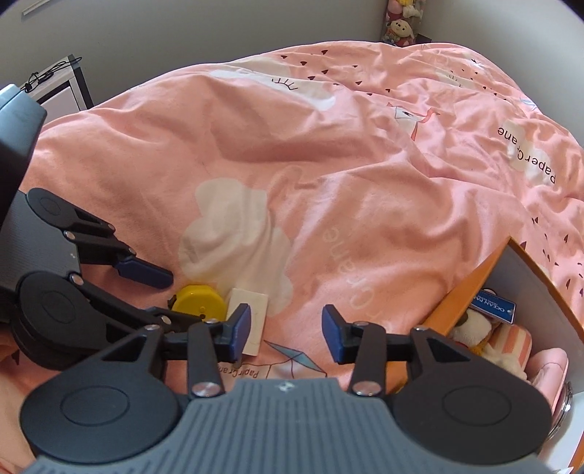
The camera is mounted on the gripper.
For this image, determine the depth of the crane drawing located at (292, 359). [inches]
8.9
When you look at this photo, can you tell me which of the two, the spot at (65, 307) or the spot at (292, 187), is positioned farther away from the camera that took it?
spot at (292, 187)
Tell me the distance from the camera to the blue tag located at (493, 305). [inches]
7.6
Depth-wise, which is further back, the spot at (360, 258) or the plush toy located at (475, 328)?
spot at (360, 258)
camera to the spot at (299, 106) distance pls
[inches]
12.0
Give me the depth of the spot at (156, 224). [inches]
8.6
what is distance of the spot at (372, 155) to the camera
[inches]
11.9
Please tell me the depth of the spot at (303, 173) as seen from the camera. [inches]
11.6
